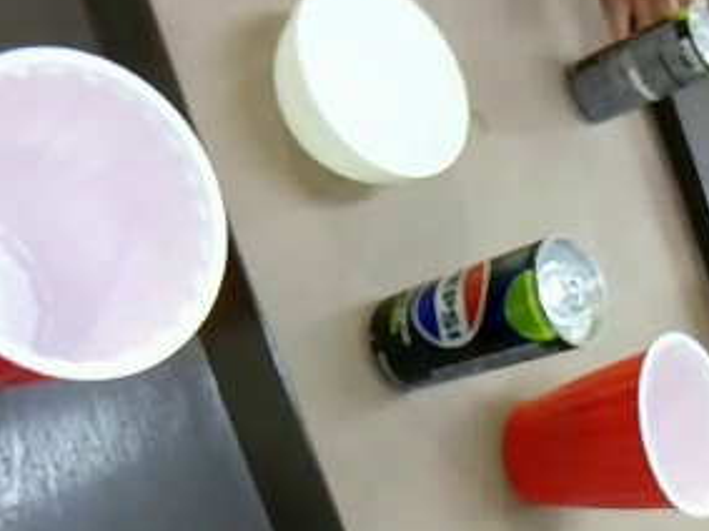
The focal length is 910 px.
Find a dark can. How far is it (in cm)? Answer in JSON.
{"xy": [524, 304], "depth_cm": 39.3}
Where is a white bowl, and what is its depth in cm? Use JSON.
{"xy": [374, 96], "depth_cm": 46.9}
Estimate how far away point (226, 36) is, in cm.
45.0
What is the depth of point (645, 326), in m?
0.659
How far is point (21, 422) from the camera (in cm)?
34.1
